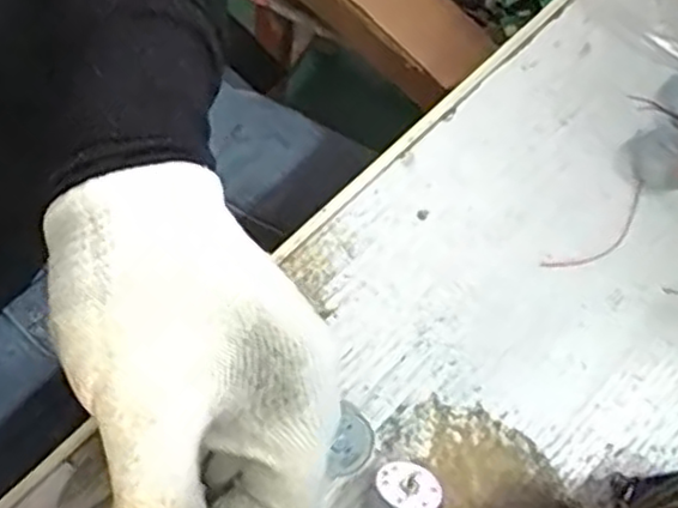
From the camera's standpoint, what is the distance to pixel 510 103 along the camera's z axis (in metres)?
0.343

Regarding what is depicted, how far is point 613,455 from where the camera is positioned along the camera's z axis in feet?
0.982

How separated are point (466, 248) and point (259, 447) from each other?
13.6cm

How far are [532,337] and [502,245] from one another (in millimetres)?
38

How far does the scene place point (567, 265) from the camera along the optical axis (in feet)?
1.053

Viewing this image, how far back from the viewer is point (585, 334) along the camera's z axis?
1.032 ft

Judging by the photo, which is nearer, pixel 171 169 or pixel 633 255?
pixel 171 169

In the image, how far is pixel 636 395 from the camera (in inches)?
12.08

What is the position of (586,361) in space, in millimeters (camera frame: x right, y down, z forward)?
(94, 41, 312)

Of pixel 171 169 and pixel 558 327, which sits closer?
pixel 171 169

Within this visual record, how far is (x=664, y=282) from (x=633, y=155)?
0.054 m

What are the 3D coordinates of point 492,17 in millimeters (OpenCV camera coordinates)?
(106, -164, 549)

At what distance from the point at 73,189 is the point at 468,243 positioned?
16.7 centimetres

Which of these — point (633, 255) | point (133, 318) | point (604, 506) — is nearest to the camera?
point (133, 318)

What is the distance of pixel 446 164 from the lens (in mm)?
331

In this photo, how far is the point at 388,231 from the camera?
0.320 meters

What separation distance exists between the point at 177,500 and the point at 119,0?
0.502 feet

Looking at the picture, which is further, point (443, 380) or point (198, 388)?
point (443, 380)

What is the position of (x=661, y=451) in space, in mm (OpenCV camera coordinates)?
(118, 72, 302)

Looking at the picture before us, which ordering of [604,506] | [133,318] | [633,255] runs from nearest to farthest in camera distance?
1. [133,318]
2. [604,506]
3. [633,255]

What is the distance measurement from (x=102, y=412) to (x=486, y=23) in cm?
43.9

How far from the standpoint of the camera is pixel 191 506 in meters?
0.204

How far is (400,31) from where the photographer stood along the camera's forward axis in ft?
1.522
